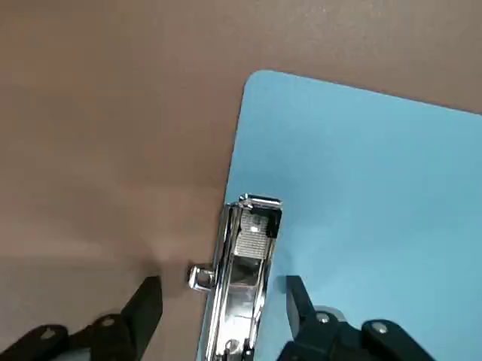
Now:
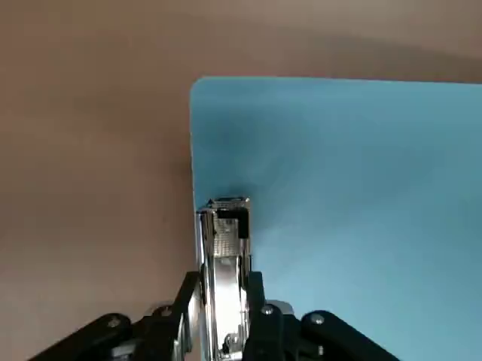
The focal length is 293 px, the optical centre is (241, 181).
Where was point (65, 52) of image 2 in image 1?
out of view
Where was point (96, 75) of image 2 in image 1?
out of view
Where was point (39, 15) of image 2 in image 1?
out of view
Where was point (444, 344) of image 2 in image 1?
out of view
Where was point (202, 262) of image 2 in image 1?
moved
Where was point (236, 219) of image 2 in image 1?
moved
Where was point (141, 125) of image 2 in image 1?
out of view
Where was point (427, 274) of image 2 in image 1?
out of view
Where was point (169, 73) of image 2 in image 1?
out of view
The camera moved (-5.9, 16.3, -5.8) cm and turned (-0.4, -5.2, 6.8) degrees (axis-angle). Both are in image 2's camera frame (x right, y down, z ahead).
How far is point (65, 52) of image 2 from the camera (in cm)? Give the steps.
Match in image 1: out of view, so can't triangulate
Depth by eye ≈ 21.0 cm
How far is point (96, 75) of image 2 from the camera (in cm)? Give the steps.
Match in image 1: out of view, so can't triangulate
Depth by eye ≈ 21.2 cm
